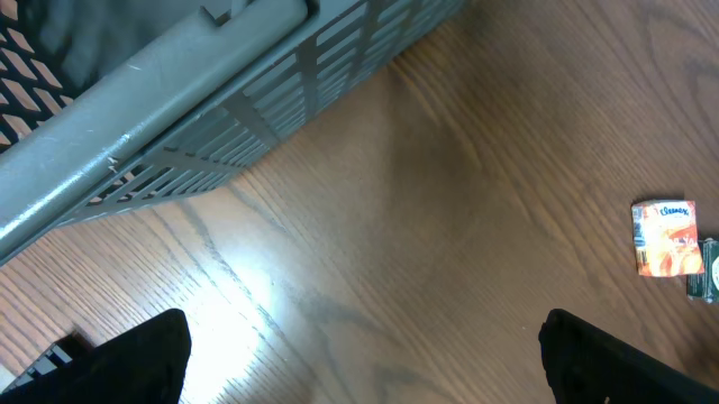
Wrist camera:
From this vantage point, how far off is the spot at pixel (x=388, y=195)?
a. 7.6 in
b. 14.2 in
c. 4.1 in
b

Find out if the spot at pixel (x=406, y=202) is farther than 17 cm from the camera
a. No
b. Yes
b

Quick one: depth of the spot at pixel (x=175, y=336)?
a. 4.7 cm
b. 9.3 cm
b

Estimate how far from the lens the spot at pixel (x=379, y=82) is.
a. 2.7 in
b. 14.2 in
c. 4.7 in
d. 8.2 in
b

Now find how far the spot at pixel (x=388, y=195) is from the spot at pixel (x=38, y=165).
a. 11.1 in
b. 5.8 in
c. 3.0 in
a

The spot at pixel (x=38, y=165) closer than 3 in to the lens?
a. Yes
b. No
b

